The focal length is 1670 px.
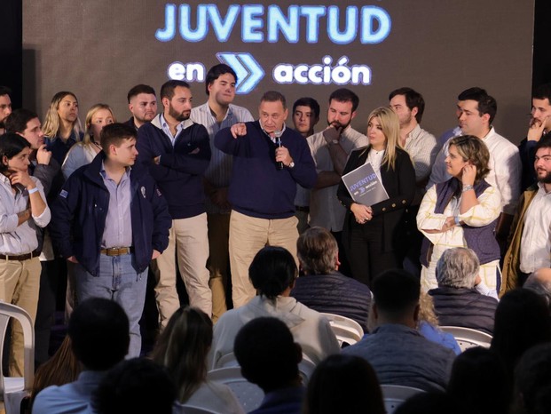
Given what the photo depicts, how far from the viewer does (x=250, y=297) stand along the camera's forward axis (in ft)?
39.8

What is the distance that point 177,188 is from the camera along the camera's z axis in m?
11.7

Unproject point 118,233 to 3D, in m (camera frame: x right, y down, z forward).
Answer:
(-0.96, 0.16, 10.22)

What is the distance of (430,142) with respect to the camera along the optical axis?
40.6 ft

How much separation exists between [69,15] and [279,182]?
2.96 metres

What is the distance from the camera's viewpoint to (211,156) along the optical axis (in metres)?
12.5

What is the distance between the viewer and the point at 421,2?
1349 cm

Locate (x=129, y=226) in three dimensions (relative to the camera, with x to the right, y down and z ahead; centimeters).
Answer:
(-90, 12, 1030)

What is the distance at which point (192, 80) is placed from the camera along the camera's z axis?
13.7 meters

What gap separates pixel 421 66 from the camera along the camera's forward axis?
13.6m

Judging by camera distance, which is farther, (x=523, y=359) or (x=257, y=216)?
(x=257, y=216)

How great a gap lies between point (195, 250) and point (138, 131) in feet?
3.08

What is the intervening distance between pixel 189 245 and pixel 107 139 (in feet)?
6.06

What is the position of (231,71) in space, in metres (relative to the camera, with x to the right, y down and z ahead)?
(-0.33, -1.00, 12.41)

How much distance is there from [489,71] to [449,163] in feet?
10.3

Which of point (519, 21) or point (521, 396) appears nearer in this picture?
point (521, 396)

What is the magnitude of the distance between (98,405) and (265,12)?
977 cm

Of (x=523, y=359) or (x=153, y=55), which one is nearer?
(x=523, y=359)

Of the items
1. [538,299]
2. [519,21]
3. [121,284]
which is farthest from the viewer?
[519,21]

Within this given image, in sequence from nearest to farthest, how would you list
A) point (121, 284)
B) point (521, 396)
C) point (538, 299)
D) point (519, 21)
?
1. point (521, 396)
2. point (538, 299)
3. point (121, 284)
4. point (519, 21)

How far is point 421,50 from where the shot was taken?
13.5 meters

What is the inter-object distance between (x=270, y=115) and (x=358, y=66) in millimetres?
2204

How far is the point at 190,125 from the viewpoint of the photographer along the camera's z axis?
465 inches
